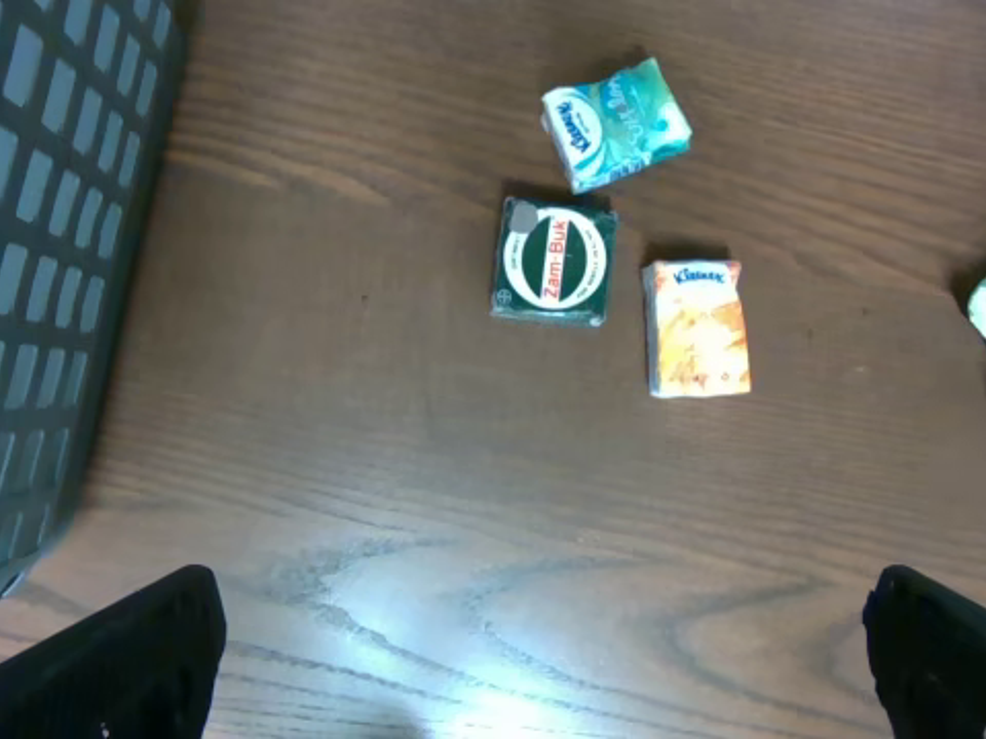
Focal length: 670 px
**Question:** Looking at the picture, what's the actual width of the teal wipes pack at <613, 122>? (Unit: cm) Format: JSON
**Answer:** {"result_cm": 6.8}

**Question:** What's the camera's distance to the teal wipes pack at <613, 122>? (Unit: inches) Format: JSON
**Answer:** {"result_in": 14.0}

